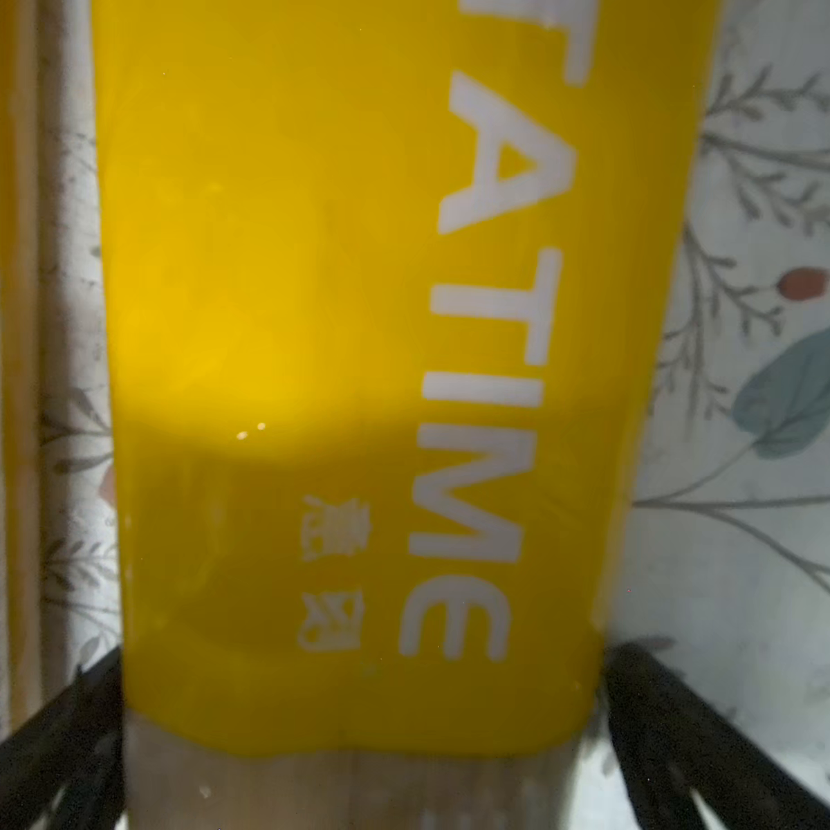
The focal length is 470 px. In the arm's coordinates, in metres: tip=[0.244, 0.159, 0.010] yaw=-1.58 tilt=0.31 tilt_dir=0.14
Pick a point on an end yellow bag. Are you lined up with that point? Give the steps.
End yellow bag: at (438, 485)
Spot straight below the gripper: (375, 669)
Gap right in the image ≈ 0.010 m
Gap up in the image ≈ 0.045 m
Image right, in the arm's axes = (cos(yaw), sin(yaw)) = (cos(-1.58), sin(-1.58)) = (-0.009, -1.000)
Image up, in the arm's axes = (-sin(yaw), cos(yaw)) = (1.000, -0.009)
Move = gap right * image right + gap up * image up = 0.010 * (-0.009, -1.000) + 0.045 * (1.000, -0.009) = (0.045, -0.010) m
Target = tip + move = (0.244, 0.159) + (0.045, -0.010) = (0.289, 0.149) m
Length of the move = sqrt(0.045^2 + (-0.010)^2) = 0.046 m
Lined up (within 0.02 m)? 0.046 >= 0.02, so no
